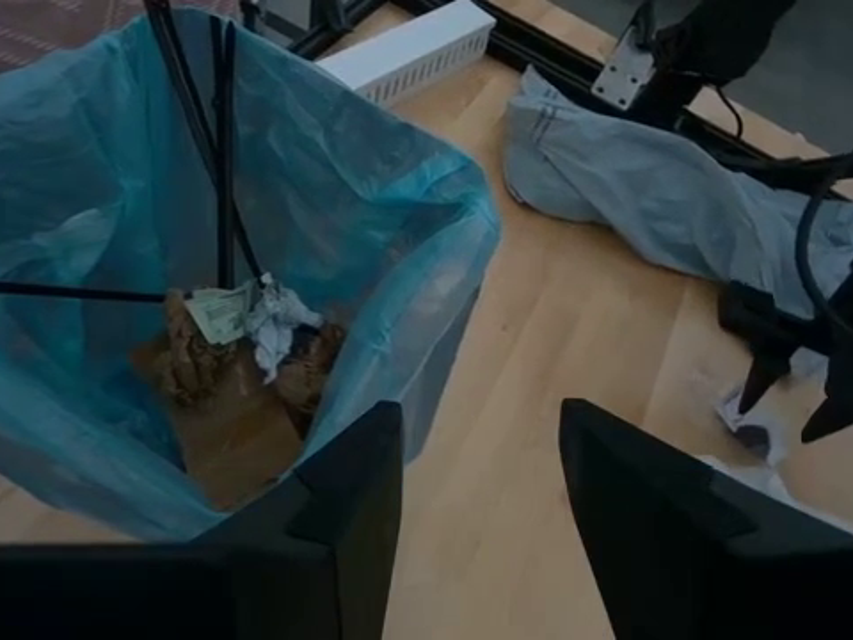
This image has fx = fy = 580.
What translation, sideways and vertical only, points the jaws at the pale blue bag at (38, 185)?
Answer: left by 181 millimeters and up by 28 millimeters
how far forward must the claw go to be level with the pale blue bag
Answer: 152 millimeters
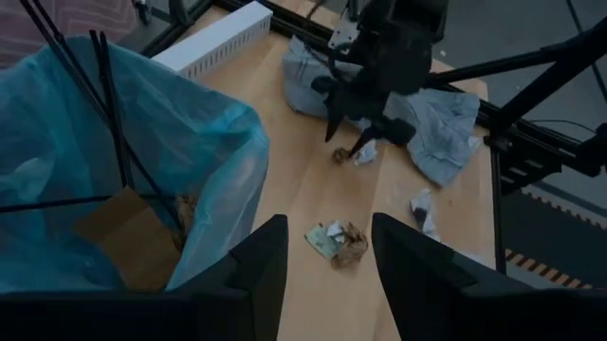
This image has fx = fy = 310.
how far forward must the claw go to be level with the pale blue bag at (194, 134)
Answer: 195 millimeters
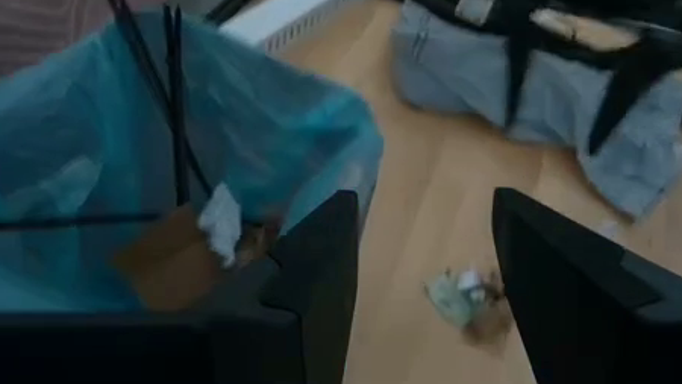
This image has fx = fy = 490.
how far forward must the claw go to be level with the pale blue bag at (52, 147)
Answer: 170 millimeters
